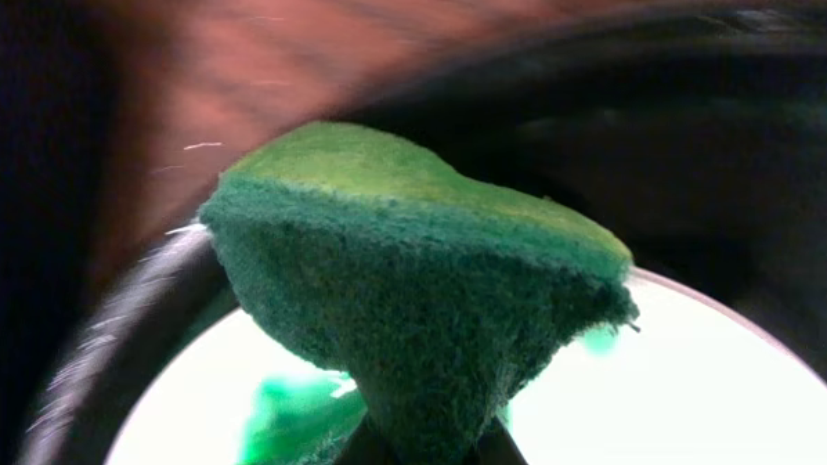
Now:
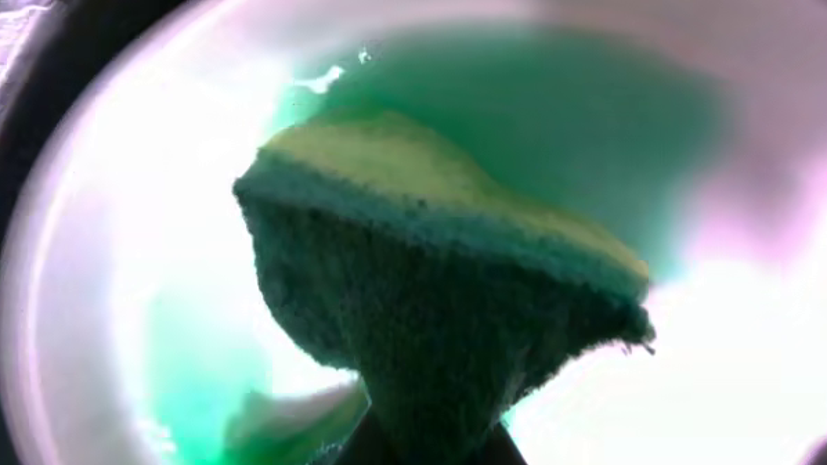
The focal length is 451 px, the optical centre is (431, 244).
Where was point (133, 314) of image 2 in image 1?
[224, 436]
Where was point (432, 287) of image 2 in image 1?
moved
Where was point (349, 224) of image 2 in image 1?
moved
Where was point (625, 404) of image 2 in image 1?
out of view
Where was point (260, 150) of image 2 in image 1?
moved
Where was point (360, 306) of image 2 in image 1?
moved
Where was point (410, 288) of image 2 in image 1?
moved
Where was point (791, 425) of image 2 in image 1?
out of view
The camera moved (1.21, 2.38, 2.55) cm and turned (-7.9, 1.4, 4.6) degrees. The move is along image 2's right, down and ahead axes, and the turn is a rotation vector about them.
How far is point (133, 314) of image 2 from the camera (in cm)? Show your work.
Same point in image 1: (224, 436)
Lens distortion: small
With the camera's turn undone = (224, 436) rotated by (7.9, -1.4, -4.6) degrees = (234, 383)
Disparity in x = 234 − 133 = 101 px
Pixels from centre = 234 − 431 = -197 px
Depth = (focal length × move right − pixels from centre × move ahead) / disparity = (451 × 1.21 − (-197) × 2.55) / 101 = (545.71 − (-502.35)) / 101 = 1048.06 / 101 = 10.4 cm
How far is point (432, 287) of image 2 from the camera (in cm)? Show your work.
Same point in image 1: it moved, so can't triangulate
Depth ≈ 6.9 cm
